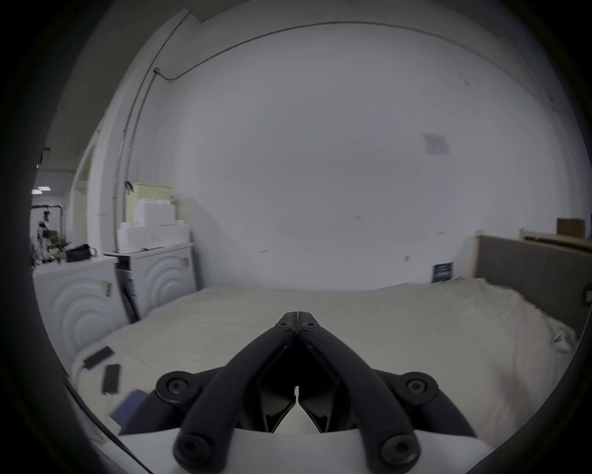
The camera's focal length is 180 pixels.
Estimate the camera's range to the point at x=358, y=113.

0.976 meters

What distance separates the point at x=339, y=297 from the camera?

0.951 meters

Is the point at x=198, y=223 nearer to the camera than the point at x=343, y=142, or the other way round?

the point at x=343, y=142

What's the camera depth reading for the point at x=383, y=178?

0.997 meters

What's the camera's distance to the point at x=310, y=140?

1.078 meters

Compute the depth of the point at x=228, y=131 in camera coordinates.

1.211 meters

how far apart the point at x=358, y=113 and the point at x=198, y=223

1.525 meters

Measure how far the point at x=310, y=140 and the point at x=343, y=142 are from each other.

0.224 meters

